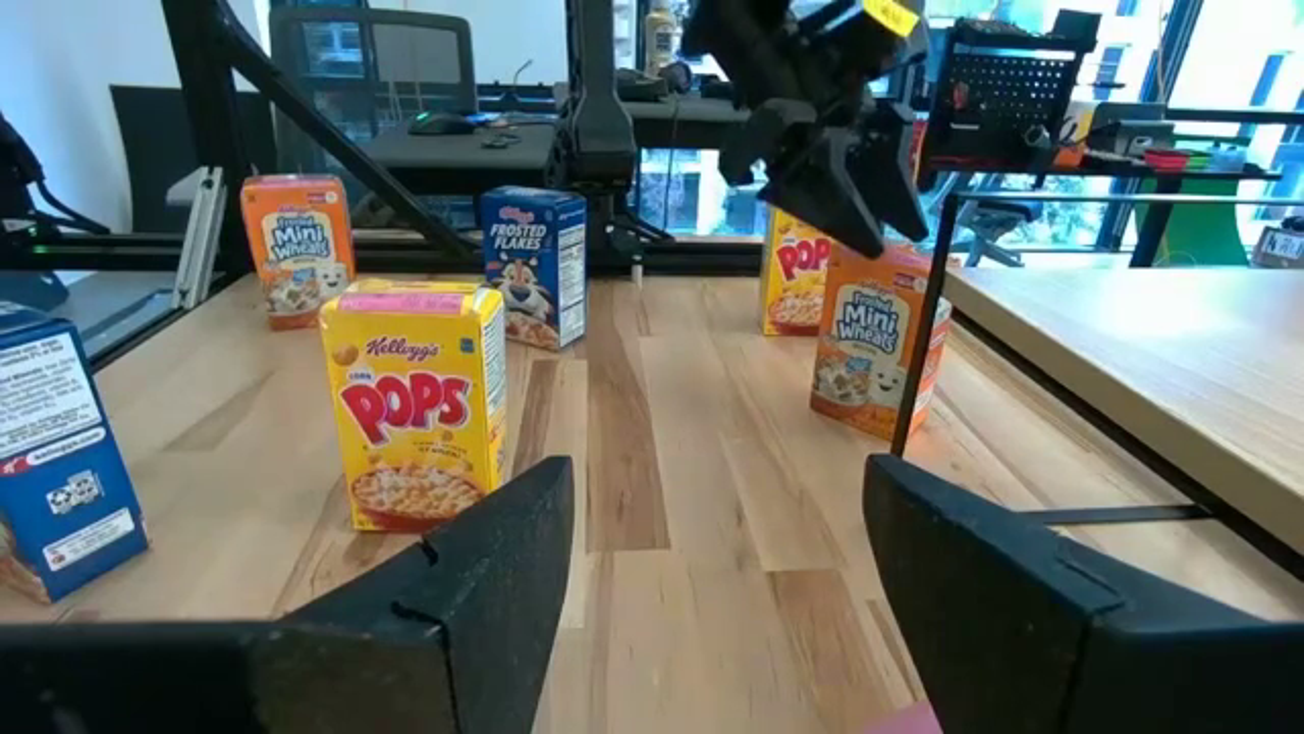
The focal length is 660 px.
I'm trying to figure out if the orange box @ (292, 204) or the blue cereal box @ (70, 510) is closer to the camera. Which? The blue cereal box.
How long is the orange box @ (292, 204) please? ~12.4cm.
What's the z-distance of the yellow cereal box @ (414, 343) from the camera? ~29.8cm.
